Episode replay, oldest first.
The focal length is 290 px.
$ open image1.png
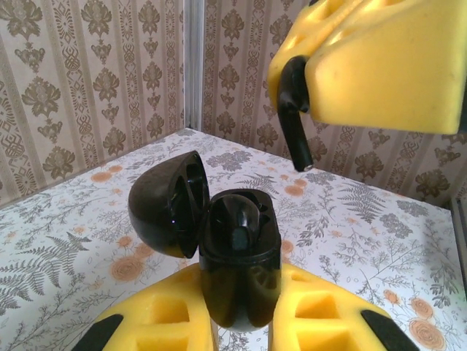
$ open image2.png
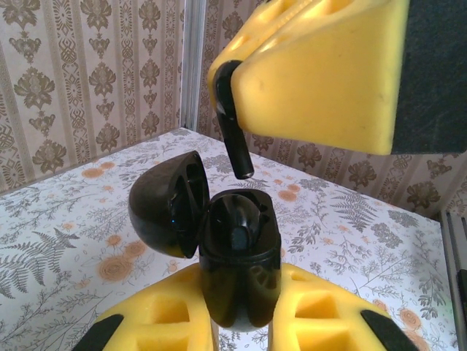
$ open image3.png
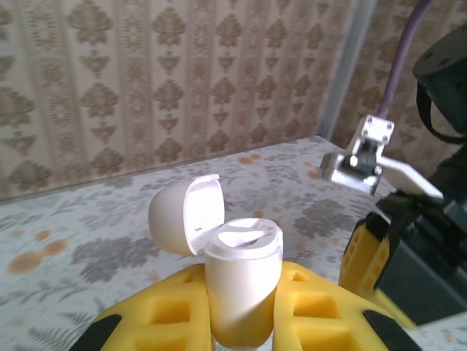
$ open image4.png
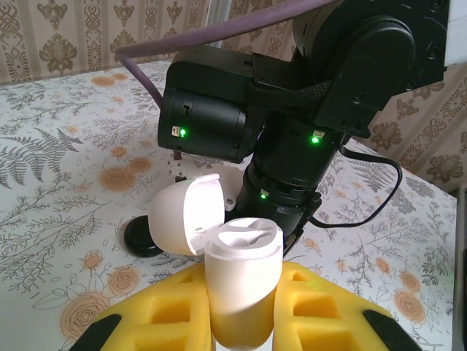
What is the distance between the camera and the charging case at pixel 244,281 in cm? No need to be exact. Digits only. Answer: 7
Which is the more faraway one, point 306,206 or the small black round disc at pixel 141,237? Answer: small black round disc at pixel 141,237
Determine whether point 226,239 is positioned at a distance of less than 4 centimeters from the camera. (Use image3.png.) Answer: no
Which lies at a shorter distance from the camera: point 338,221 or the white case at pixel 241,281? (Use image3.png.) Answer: white case at pixel 241,281
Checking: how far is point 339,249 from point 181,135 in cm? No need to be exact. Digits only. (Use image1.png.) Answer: 53
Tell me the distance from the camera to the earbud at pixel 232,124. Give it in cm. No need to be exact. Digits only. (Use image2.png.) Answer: 8
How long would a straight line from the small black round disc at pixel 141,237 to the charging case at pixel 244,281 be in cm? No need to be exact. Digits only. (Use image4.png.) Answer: 25
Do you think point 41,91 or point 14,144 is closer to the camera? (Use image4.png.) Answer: point 14,144
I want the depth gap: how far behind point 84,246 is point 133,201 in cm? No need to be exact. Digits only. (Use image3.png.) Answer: 10
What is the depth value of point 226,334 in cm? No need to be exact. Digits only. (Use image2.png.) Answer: 33
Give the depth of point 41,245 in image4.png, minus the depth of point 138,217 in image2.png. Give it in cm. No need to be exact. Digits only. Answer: 20
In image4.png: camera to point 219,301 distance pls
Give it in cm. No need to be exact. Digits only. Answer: 7
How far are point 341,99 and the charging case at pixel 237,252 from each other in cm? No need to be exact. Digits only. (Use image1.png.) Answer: 4
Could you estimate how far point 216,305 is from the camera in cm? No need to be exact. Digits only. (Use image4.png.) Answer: 7
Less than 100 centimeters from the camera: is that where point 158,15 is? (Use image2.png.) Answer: yes
